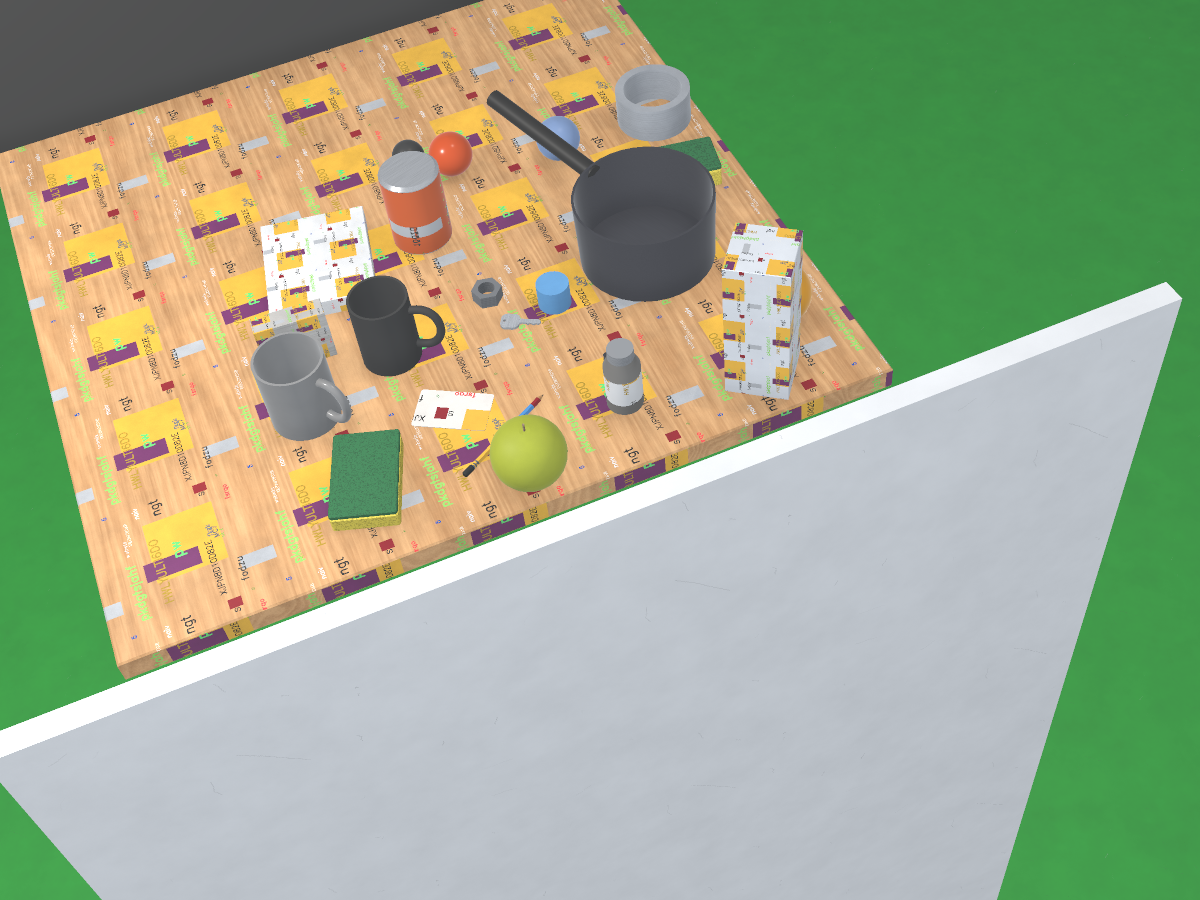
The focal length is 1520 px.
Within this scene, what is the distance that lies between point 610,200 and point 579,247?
0.10 m

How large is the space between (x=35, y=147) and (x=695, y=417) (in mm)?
1036

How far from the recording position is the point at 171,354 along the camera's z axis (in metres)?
1.81

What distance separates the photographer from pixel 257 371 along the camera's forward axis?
1.68 metres

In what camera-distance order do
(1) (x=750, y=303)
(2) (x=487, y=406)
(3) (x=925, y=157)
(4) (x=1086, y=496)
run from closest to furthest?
(4) (x=1086, y=496) → (1) (x=750, y=303) → (2) (x=487, y=406) → (3) (x=925, y=157)

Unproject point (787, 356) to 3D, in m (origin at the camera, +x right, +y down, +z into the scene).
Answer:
(0.202, -0.101, 1.633)

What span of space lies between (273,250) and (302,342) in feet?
0.76

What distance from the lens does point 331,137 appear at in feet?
6.70

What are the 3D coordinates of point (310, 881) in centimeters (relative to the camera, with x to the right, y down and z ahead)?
(-24.2, 36.0, 126.8)

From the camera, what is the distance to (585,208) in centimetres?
184.3

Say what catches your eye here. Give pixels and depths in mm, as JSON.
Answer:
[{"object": "pot", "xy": [634, 213], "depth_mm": 1893}, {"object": "mug", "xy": [393, 332], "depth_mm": 1710}]

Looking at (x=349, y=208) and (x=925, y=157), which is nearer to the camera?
(x=349, y=208)

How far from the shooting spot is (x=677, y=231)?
1866mm

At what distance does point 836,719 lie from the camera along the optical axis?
1.44 meters

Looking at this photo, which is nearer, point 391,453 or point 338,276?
point 391,453

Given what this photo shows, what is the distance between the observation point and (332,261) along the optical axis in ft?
6.09

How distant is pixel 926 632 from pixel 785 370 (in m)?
0.38

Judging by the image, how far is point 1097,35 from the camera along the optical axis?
11.002ft
